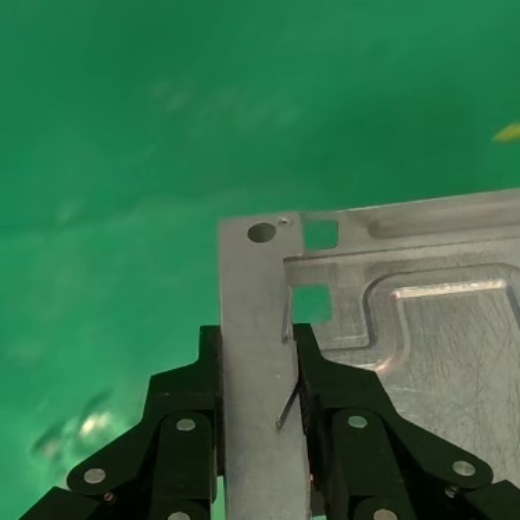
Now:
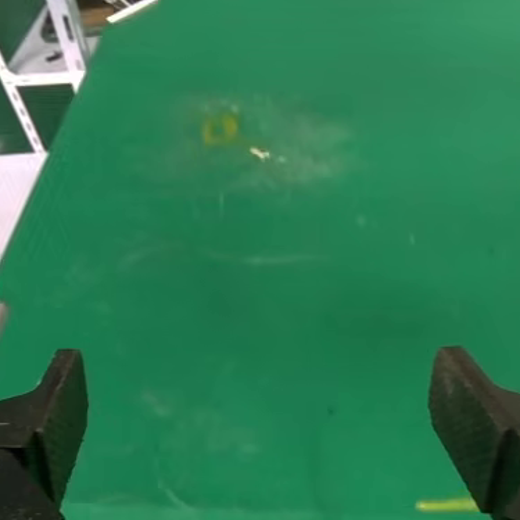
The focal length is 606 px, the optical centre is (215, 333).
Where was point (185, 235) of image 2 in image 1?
out of view
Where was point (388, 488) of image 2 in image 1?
[456, 127]
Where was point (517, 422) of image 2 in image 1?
on the gripper
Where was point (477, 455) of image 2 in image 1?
on the gripper
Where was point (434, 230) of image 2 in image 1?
out of view
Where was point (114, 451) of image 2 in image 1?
[135, 161]
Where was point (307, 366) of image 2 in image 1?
[338, 12]
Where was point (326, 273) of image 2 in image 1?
out of view
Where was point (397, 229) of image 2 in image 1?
out of view
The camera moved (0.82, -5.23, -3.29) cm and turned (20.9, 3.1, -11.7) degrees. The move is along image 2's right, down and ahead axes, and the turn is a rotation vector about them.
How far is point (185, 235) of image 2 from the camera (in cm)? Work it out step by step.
In image 1: out of view, so can't triangulate
Depth by eye ≈ 48.3 cm
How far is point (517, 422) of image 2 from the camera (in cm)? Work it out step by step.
In image 1: it moves with the camera, so can't triangulate
Depth by eye ≈ 12.4 cm
